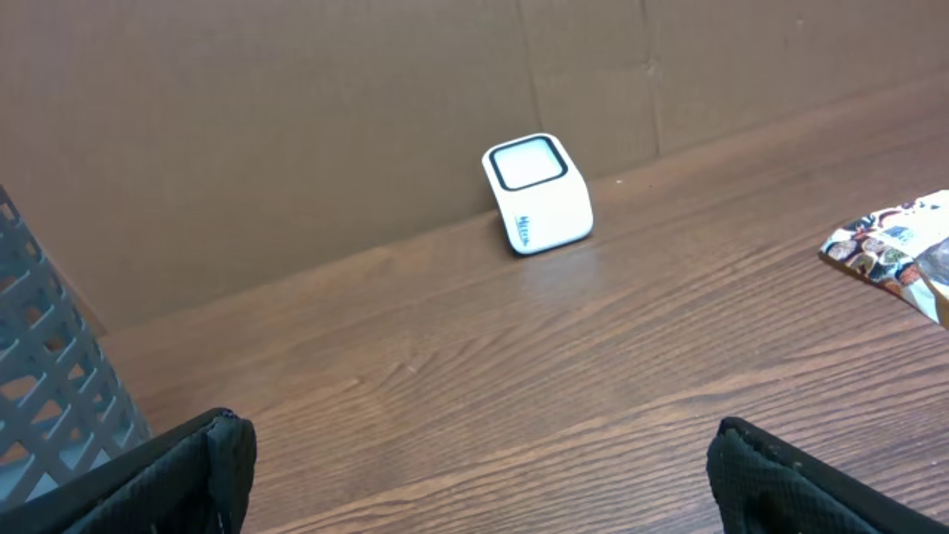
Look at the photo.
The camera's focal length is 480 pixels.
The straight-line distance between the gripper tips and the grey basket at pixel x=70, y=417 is 0.288 m.
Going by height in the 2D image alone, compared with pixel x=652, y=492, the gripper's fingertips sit higher.
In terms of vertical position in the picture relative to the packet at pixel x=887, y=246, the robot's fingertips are further down.
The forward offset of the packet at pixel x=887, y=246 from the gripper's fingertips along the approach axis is 0.237 m.
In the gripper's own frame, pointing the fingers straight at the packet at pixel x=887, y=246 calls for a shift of 0.288 m right and 0.061 m down.
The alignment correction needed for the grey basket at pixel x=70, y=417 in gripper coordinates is 0.226 m left and 0.119 m down.
